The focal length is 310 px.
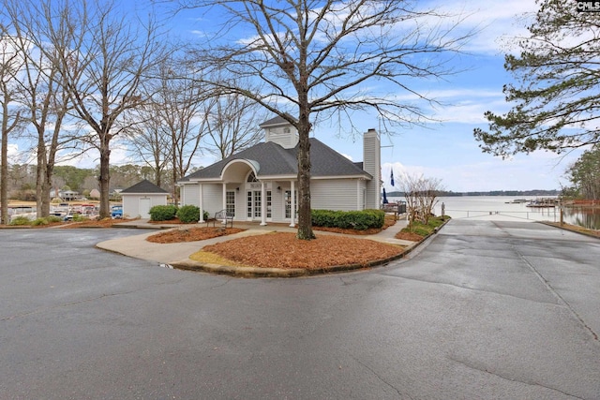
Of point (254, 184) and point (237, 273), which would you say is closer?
point (237, 273)

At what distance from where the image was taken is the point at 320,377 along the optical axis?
8.84 ft

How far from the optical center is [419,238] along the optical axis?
484 inches

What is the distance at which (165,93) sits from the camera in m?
10.0

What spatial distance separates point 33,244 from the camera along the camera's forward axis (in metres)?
10.6

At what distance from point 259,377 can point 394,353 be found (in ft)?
4.54

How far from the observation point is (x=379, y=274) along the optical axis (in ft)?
21.9

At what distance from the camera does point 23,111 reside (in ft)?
69.4

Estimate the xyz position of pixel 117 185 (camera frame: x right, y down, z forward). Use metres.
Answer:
(-45.53, -3.75, 77.69)

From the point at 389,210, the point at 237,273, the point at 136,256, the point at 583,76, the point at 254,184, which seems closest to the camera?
the point at 237,273

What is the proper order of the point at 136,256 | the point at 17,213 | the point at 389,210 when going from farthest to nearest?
1. the point at 17,213
2. the point at 389,210
3. the point at 136,256

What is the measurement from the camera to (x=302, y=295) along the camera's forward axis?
16.9 ft

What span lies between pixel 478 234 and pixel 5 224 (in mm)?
29382

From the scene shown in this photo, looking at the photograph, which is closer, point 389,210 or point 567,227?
point 567,227

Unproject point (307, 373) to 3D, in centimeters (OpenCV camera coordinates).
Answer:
(6, 154, 277)

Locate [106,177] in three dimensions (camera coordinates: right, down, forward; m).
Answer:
(-13.24, -1.54, 21.28)

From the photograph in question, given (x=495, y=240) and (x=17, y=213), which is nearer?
(x=495, y=240)

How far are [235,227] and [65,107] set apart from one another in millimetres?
15040

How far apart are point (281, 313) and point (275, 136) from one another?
727 inches

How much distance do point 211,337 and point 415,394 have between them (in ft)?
7.13

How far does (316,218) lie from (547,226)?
17.3 meters

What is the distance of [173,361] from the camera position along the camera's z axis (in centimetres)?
296

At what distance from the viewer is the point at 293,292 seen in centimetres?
533
